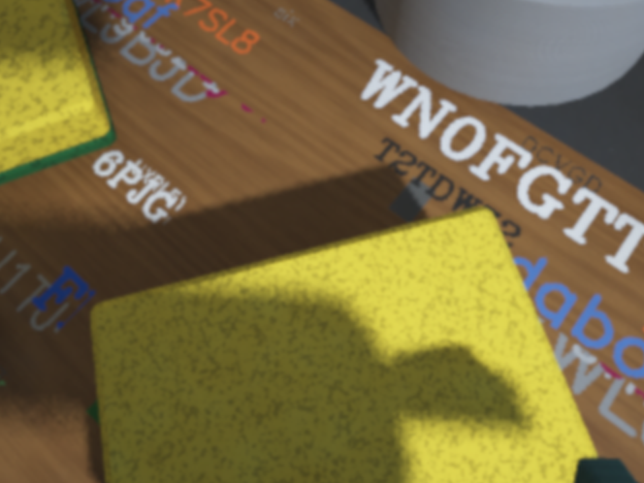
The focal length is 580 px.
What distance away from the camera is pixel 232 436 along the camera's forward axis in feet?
0.40

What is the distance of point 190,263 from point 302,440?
73 millimetres

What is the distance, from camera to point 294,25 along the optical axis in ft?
0.68

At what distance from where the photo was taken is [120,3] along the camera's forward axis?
0.21 metres

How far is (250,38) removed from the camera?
0.20 metres

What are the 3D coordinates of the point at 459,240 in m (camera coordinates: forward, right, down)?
(0.137, 0.032, -0.001)

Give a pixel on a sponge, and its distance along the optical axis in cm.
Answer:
[329, 407], 12.4 cm

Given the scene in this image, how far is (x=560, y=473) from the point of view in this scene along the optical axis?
0.395 feet

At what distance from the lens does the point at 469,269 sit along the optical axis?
13.4 cm

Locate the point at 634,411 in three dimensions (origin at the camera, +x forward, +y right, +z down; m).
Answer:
(0.163, 0.083, 0.045)

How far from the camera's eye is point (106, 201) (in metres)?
0.18

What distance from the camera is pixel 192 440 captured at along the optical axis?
122 mm
